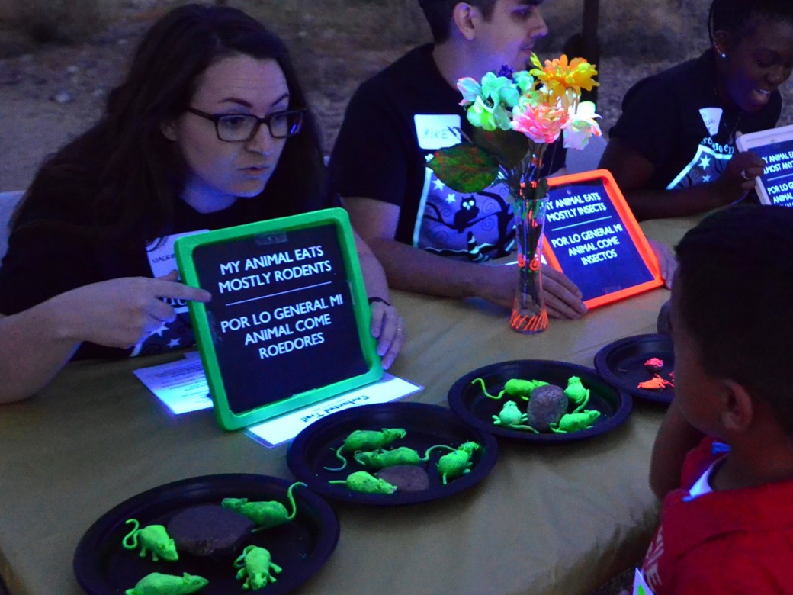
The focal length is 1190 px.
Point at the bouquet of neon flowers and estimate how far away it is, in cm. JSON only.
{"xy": [521, 152], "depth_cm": 161.0}
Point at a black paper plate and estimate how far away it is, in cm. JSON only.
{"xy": [219, 574], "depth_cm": 122.7}
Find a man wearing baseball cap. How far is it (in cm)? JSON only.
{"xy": [432, 116], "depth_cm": 204.8}
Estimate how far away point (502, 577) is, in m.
1.225
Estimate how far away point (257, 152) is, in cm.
162.4
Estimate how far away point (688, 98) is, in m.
2.361
